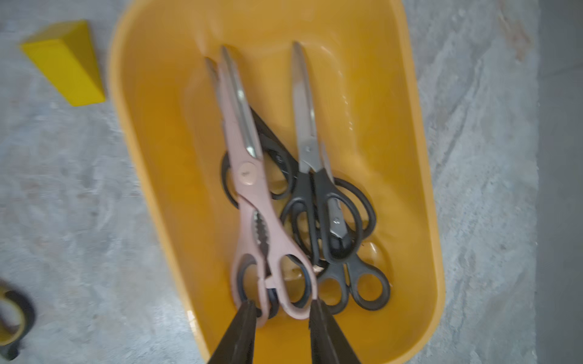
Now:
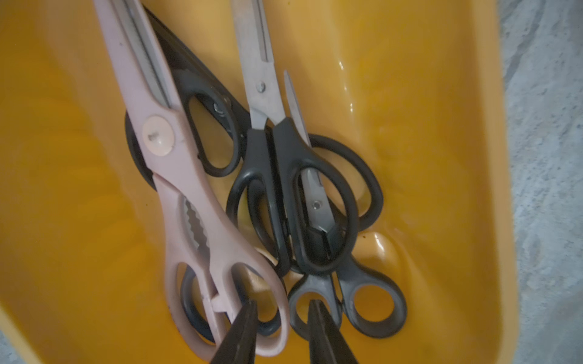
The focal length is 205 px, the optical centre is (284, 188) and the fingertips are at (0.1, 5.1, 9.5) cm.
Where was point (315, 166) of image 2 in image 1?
[337, 197]
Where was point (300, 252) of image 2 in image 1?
[326, 250]
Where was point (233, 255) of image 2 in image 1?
[286, 250]
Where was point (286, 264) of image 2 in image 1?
[316, 258]
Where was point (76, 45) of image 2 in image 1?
[196, 113]
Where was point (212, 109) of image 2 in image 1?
[274, 157]
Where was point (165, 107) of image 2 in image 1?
[254, 158]
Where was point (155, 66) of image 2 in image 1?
[254, 135]
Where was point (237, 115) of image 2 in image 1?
[292, 163]
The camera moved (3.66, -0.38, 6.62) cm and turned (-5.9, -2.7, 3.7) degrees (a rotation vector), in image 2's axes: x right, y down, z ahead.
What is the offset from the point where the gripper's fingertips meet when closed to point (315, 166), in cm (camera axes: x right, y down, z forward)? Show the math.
In image 1: (337, 197)
Lens distortion: small
With the camera's turn undone = (337, 197) rotated by (5.9, 2.7, -3.7) degrees = (347, 172)
Disparity in x = 347 - 315 = 32 px
Pixels from centre = 347 - 284 = 63 px
Depth = (focal length * move right - pixels from centre * move ahead) / disparity = (205 * 3.66 - 63 * 6.62) / 32 = (750.3 - 417.06) / 32 = 333.24 / 32 = 10.4 cm
Right of the camera = (x - centre x) * depth / focal length = (315 - 284) * 10.4 / 205 = 1.6 cm
Down from the camera = (y - centre y) * depth / focal length = (166 - 188) * 10.4 / 205 = -1.1 cm
From the fingertips = (right, down, depth) - fingertips = (1.6, -1.1, 10.4) - (0.1, 5.1, 9.5) = (1.5, -6.2, 0.9) cm
Is that point where the fingertips would close? no
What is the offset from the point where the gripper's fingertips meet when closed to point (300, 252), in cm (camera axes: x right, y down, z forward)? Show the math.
In image 1: (326, 250)
Lens distortion: small
With the camera's turn undone = (326, 250) rotated by (5.9, 2.7, -3.7) degrees = (338, 225)
Disparity in x = 338 - 300 = 38 px
Pixels from centre = 338 - 284 = 54 px
Depth = (focal length * move right - pixels from centre * move ahead) / disparity = (205 * 3.66 - 54 * 6.62) / 38 = (750.3 - 357.48) / 38 = 392.82 / 38 = 10.3 cm
Right of the camera ≈ 0.8 cm
Down from the camera ≈ 3.0 cm
From the fingertips = (right, down, depth) - fingertips = (0.8, 3.0, 10.3) - (0.1, 5.1, 9.5) = (0.7, -2.1, 0.8) cm
Is that point where the fingertips would close? no
